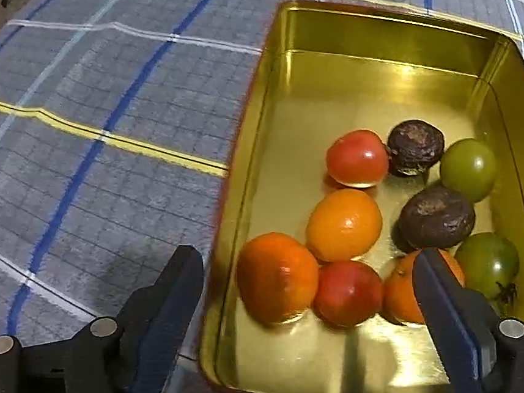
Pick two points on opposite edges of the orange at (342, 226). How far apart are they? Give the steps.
Physical span ≈ 3.2 cm
Edges: (322, 200), (364, 253)
Apparent span = √((364 - 322)² + (253 - 200)²) = 68 px
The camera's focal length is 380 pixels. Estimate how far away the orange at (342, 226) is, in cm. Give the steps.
Depth = focal length · physical span / apparent span = 380 · 3.2 / 68 = 17.9 cm
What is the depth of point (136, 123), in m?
0.24
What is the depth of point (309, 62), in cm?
27.3
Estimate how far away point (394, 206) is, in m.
0.21
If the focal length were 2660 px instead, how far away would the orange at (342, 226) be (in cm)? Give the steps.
Depth = focal length · physical span / apparent span = 2660 · 3.2 / 68 = 125.2 cm
